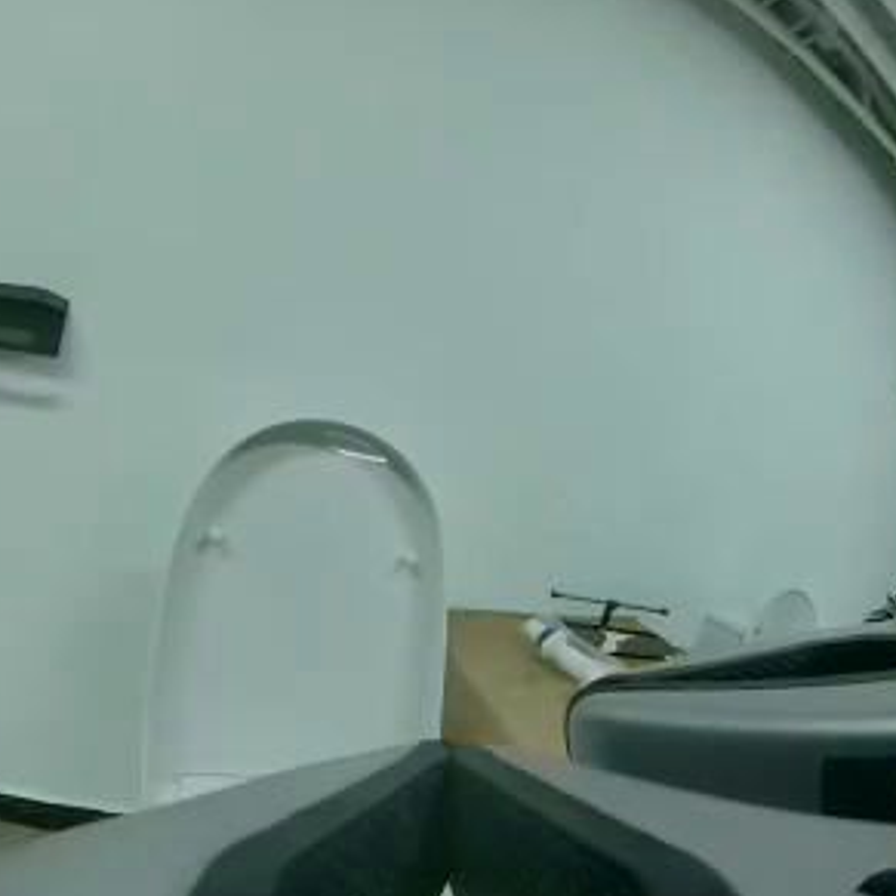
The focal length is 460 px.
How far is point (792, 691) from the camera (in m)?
0.071
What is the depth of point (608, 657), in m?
0.773
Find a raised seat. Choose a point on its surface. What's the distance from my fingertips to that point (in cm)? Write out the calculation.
Where the fingertips would meet: at (475, 730), depth ≈ 11.0 cm
Raised seat: at (297, 614), depth ≈ 59.1 cm
Forward = object depth - fingertip depth = 59.1 - 11.0 = 48.1 cm
Right of the fingertips ≈ -20.1 cm
Down from the fingertips ≈ 7.6 cm
Distance = √(forward² + right² + down²) = √(48.1² + (-20.1)² + 7.6²) = 52.7 cm
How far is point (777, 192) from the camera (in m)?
1.083
